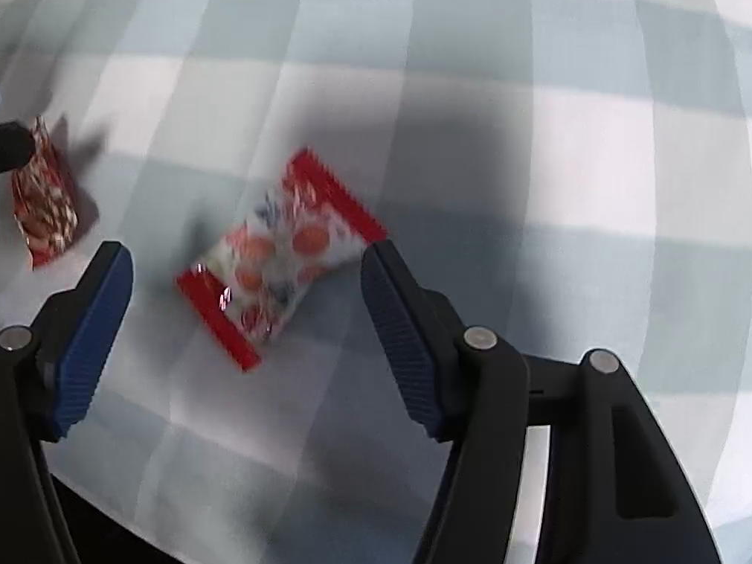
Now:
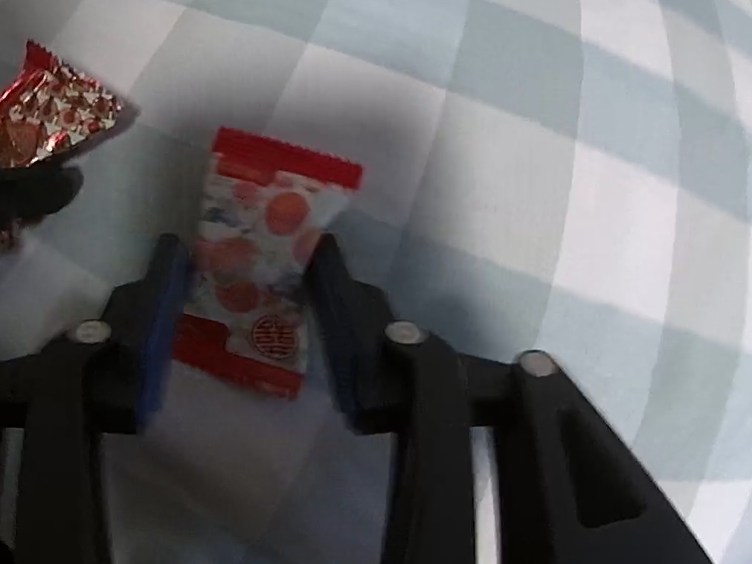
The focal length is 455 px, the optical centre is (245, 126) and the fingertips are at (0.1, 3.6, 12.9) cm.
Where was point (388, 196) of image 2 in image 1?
[364, 176]
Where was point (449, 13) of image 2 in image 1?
[400, 2]
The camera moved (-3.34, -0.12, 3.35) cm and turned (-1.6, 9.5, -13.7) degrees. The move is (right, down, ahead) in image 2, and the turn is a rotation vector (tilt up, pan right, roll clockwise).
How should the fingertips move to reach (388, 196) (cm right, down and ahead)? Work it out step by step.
Same point in image 1: (364, 176)
Lens distortion: small
With the camera's turn undone = (364, 176) rotated by (1.6, -9.5, 13.7) degrees = (273, 179)
Disparity in x = 273 − 388 = -115 px
Pixels from centre = 273 − 245 = 28 px
Depth = (focal length × move right − pixels from centre × move ahead) ÷ disparity = (455 × (-3.34) − 28 × 3.35) ÷ (-115) = (-1519.7 − 93.8) ÷ (-115) = -1613.5 ÷ (-115) = 14.0 cm
Right of the camera ≈ 4.6 cm
Down from the camera ≈ 2.3 cm
From the fingertips = (right, down, depth) − fingertips = (4.6, 2.3, 14.0) − (0.1, 3.6, 12.9) = (4.5, -1.3, 1.1) cm
Between the fingers? maybe
